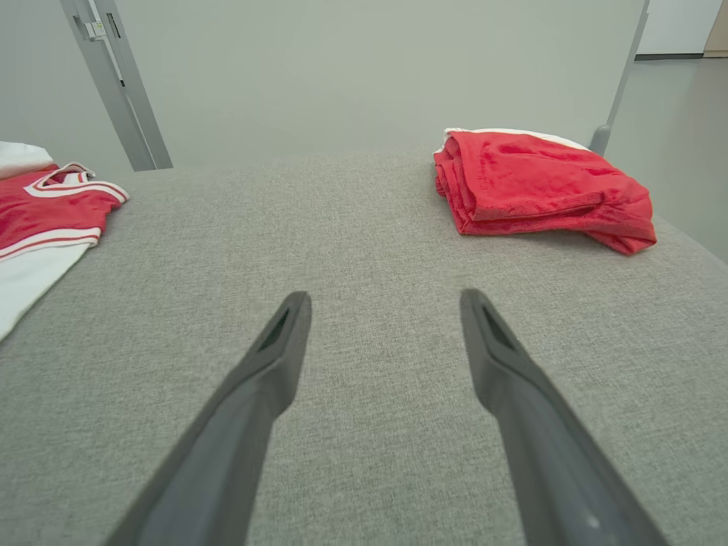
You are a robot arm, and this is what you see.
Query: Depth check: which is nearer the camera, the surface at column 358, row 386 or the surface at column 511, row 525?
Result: The surface at column 511, row 525
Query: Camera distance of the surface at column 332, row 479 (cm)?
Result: 15.8 centimeters
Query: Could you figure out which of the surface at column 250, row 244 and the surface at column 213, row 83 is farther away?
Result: The surface at column 213, row 83
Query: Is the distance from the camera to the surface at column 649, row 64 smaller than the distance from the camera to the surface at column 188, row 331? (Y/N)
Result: N
